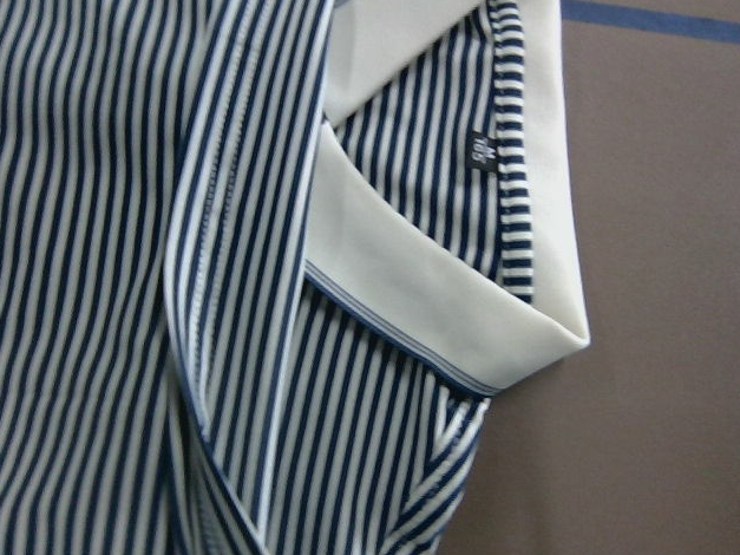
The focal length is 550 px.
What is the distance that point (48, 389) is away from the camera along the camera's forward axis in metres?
0.193

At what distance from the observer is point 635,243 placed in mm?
220

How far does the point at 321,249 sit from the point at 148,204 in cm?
6.7

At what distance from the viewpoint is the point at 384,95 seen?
0.221 meters

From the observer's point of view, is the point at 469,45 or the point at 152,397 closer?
the point at 152,397

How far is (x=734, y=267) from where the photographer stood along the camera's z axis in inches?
8.59

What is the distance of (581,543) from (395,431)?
0.264 ft

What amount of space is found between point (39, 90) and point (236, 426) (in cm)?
14.8

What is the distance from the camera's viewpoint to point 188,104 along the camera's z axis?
20.8cm

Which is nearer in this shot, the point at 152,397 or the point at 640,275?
the point at 152,397

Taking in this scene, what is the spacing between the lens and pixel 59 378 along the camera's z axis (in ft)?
0.635

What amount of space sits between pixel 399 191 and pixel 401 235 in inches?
0.72

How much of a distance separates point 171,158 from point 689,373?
217 mm

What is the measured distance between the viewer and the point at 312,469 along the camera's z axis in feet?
0.641

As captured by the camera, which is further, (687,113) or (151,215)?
(687,113)

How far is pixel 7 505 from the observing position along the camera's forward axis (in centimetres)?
18.1

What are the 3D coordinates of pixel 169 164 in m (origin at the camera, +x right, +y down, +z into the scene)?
(-0.076, -0.043, 0.207)

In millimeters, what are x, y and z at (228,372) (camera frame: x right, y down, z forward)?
(-50, 34, 194)

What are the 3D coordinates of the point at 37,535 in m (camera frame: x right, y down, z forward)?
(-0.109, 0.084, 0.178)

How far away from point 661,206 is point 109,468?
0.754 ft

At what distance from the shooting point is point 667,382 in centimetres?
21.2
